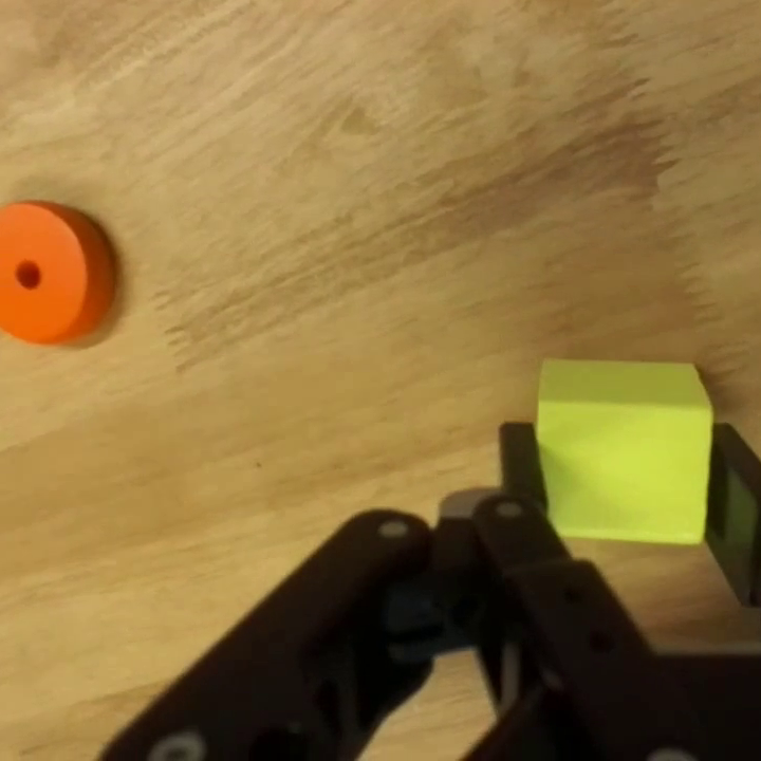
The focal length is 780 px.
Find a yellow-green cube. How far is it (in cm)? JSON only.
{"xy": [624, 410], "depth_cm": 15.4}
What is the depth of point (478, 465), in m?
0.19
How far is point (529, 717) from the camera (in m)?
0.09
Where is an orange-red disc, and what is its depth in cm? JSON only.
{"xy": [41, 265], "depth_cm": 19.8}
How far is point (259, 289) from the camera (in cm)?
19.7
